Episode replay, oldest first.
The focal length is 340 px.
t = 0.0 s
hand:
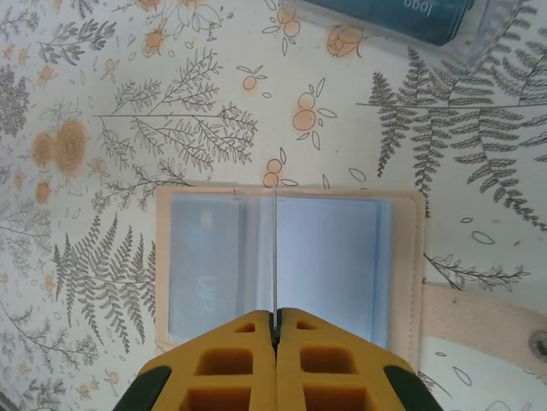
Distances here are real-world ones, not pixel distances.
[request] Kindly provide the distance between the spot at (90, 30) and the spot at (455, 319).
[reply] ~32.0 cm
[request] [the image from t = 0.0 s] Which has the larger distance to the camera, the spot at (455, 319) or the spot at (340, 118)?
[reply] the spot at (340, 118)
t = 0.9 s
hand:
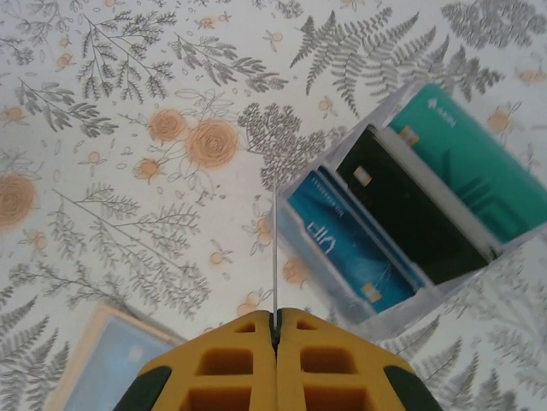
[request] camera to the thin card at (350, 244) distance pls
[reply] ~18.9 cm
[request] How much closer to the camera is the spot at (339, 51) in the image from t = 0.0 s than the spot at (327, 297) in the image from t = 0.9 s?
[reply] 6.0 cm
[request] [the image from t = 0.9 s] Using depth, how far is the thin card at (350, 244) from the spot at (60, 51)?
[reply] ~30.4 cm
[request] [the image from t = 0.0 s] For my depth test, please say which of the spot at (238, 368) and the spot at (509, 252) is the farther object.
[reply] the spot at (509, 252)
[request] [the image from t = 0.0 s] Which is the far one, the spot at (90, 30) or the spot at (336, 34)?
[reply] the spot at (90, 30)
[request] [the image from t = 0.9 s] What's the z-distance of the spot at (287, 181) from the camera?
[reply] ~25.0 cm
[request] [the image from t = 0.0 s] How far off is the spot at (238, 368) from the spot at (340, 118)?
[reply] ~13.1 cm
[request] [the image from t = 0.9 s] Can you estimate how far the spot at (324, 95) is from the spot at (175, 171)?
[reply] ~13.0 cm
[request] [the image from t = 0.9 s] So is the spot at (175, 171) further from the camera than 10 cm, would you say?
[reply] yep
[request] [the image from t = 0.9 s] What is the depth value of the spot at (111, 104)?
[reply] ~28.1 cm
